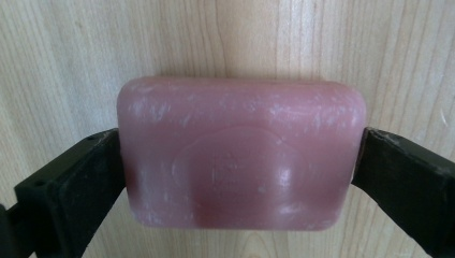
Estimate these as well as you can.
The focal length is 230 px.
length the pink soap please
2.8 inches

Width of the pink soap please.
1.9 inches

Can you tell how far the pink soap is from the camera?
2.7 inches

